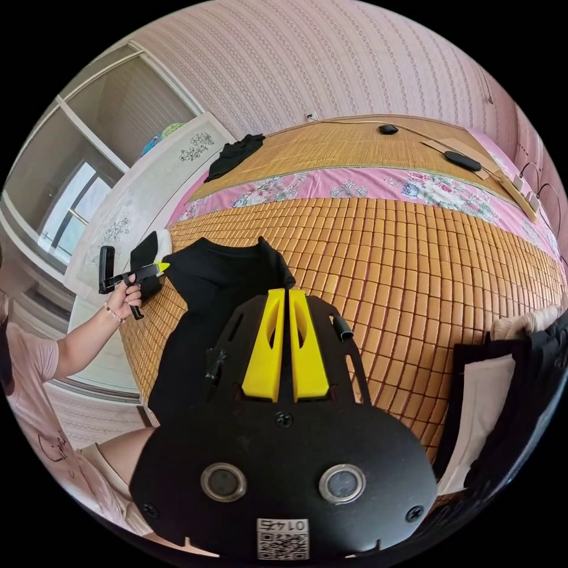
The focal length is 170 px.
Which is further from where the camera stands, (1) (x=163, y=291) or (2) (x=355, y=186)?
(1) (x=163, y=291)

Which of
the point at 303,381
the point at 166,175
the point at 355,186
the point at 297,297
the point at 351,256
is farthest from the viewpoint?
the point at 166,175

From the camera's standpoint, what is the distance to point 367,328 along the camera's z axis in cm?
20.3

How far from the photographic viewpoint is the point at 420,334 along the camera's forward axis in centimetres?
16.8

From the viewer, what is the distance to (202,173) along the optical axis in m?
0.918

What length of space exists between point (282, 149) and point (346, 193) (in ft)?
1.803

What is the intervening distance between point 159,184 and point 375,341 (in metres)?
1.288

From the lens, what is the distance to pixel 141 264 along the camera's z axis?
0.493m

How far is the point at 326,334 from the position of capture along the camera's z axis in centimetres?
8.0

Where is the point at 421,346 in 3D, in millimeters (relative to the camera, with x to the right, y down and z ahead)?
(174, 71, 162)

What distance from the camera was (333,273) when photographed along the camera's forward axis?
0.255 m

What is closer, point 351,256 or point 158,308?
point 351,256

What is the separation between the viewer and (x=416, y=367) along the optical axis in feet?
0.510

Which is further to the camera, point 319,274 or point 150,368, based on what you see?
point 150,368

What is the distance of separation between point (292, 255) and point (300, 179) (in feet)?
0.931

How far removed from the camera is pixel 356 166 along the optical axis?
0.359 metres

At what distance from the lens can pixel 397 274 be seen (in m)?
0.212

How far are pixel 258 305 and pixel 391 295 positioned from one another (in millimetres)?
197

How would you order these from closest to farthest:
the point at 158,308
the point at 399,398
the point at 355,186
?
1. the point at 399,398
2. the point at 355,186
3. the point at 158,308

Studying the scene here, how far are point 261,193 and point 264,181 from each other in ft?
0.287

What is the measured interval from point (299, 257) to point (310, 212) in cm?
12.3

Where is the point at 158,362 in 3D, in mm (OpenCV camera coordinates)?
(-348, 199, 351)

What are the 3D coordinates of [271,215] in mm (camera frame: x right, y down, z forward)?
(-35, -190, 393)
